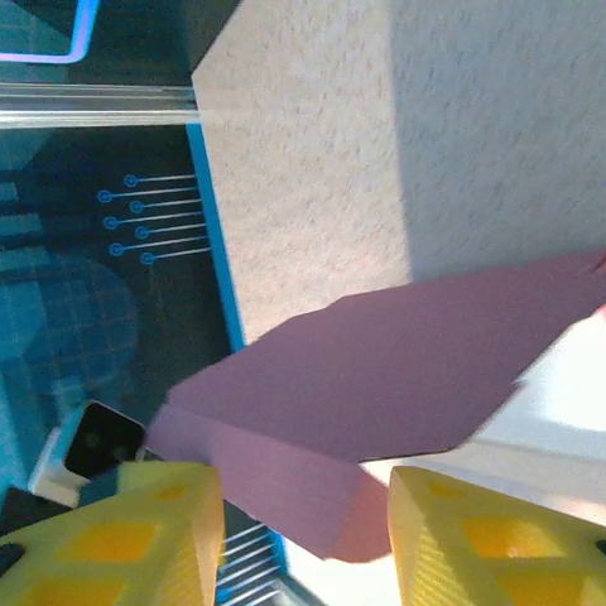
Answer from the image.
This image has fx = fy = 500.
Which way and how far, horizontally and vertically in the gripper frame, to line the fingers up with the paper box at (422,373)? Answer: right 4.6 centimetres; down 3.5 centimetres
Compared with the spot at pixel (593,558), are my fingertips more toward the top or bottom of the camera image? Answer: top
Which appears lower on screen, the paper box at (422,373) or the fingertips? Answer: the fingertips
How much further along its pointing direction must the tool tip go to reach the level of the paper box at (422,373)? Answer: about 9.2 centimetres
